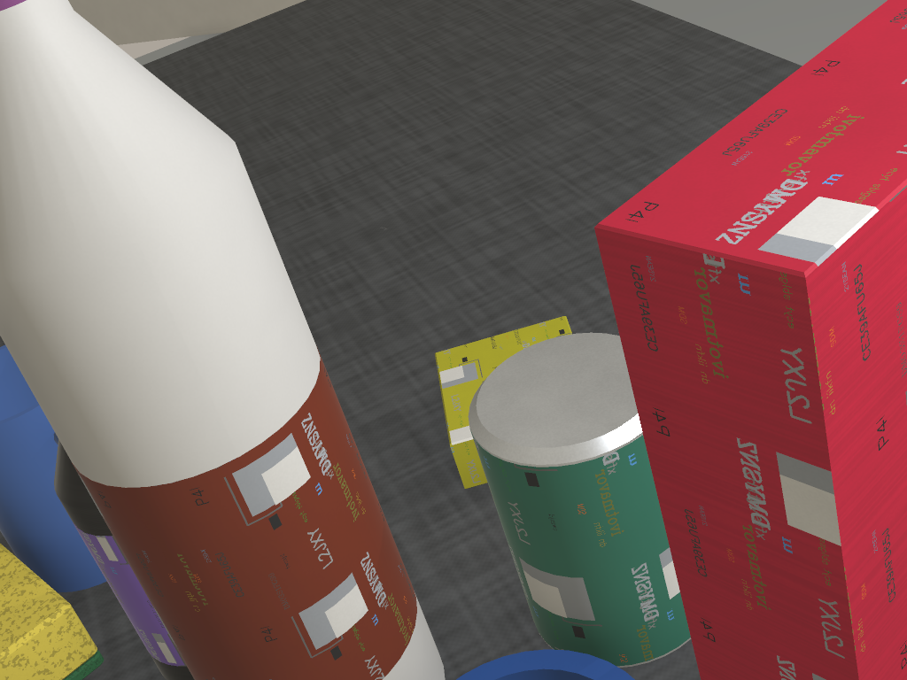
Input: Estimate depth: the can @ x=579, y=499. In cm, please.
Output: 41.8 cm
Input: How much more distant from the viewpoint is the spot at x=464, y=380 than the spot at x=81, y=381 (cm)?
Output: 24.9 cm
Input: The can @ x=579, y=499 to the spot at x=692, y=626, how far (cm)?
Output: 5.8 cm
Input: Please tell me the depth of the spot at x=753, y=211 as seen from the camera. In cm, please.
Output: 29.3 cm
Input: Depth reading at the spot at x=608, y=340 (cm)?
Output: 45.4 cm
Input: The spot at x=226, y=358 is less than 20 cm from camera, true? Answer yes or no.
Output: no
